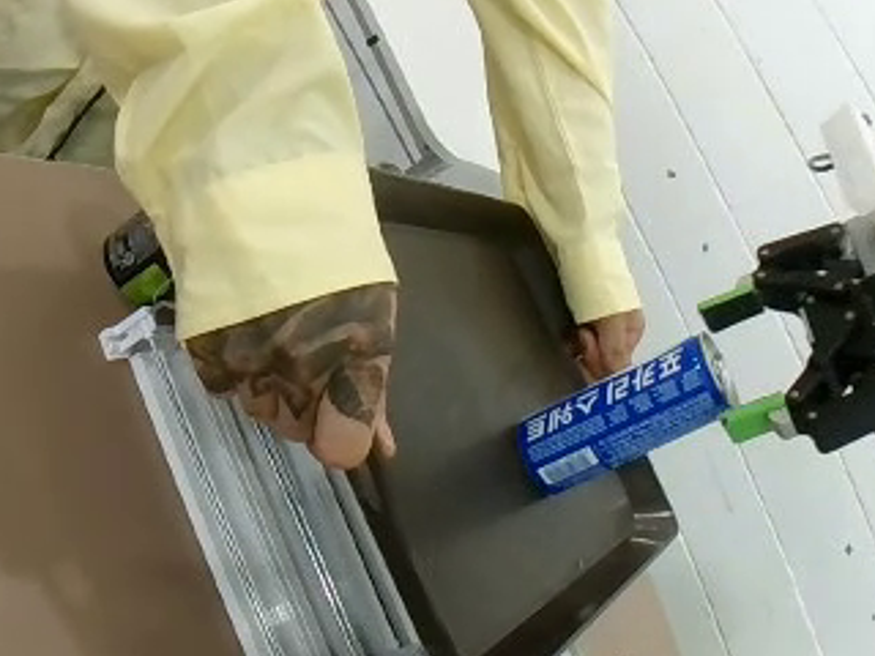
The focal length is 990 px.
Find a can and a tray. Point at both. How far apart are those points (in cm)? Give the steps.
Can: at (616, 414), depth ≈ 57.5 cm
Tray: at (447, 490), depth ≈ 52.9 cm
Difference in the image plane ≈ 11.1 cm
Depth difference = 57.5 − 52.9 = 4.6 cm
Total distance = √(difference in the image plane² + depth difference²) = √(11.1² + 4.6²) = 12.0 cm
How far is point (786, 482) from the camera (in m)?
2.00
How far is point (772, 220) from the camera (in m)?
1.96
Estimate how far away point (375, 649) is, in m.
0.61
